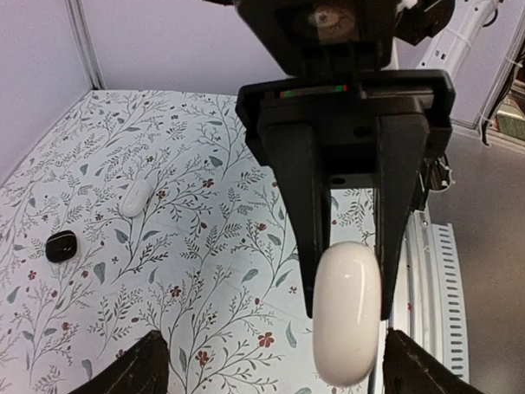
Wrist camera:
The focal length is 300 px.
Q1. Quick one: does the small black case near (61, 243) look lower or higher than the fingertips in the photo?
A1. Higher.

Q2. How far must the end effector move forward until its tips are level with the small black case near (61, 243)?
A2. 21.5 centimeters.

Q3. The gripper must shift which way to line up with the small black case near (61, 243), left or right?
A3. Left.

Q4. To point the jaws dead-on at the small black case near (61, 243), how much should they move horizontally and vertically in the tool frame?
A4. 30.2 centimeters to the left, 11.6 centimeters down.

